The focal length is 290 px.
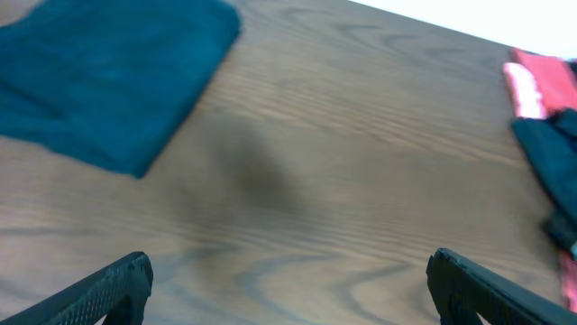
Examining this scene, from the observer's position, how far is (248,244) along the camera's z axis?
334 mm

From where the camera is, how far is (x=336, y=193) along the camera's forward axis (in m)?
0.39

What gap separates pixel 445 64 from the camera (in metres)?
0.59

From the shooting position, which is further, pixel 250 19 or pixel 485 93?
pixel 485 93

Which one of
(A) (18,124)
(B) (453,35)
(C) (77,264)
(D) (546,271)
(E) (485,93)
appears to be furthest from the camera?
(B) (453,35)

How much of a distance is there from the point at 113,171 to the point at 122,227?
67 mm

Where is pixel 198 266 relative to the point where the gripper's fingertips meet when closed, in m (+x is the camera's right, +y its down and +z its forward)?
(-0.097, 0.077, 0.216)

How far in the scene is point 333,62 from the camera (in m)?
0.51

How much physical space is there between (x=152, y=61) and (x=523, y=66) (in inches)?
28.64

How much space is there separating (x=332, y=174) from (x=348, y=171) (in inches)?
1.03

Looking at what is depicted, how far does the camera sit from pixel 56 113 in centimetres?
33.0

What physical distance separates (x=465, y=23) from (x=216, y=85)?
56.6 centimetres

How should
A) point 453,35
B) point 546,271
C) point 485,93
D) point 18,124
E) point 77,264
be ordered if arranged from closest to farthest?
1. point 77,264
2. point 18,124
3. point 546,271
4. point 485,93
5. point 453,35

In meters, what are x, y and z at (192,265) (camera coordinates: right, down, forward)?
(-0.104, 0.109, 0.310)

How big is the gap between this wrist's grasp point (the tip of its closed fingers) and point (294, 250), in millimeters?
258

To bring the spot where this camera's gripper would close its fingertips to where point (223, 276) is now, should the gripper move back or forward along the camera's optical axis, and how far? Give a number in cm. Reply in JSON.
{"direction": "forward", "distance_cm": 21.8}

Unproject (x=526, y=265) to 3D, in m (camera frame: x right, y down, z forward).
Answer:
(0.337, 0.146, 0.413)

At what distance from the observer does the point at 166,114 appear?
0.35 m

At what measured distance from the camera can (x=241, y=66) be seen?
0.45 metres

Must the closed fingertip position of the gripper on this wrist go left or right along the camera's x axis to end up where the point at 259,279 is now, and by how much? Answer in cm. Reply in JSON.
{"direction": "left", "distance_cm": 3.3}

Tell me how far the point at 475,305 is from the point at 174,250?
30.1cm

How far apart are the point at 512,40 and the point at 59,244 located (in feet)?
2.97

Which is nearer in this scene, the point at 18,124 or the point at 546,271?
the point at 18,124

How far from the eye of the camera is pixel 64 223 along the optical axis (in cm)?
29.9

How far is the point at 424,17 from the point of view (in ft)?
2.06

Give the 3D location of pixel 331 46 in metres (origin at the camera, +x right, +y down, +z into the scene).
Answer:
(0.073, -0.210, 0.525)
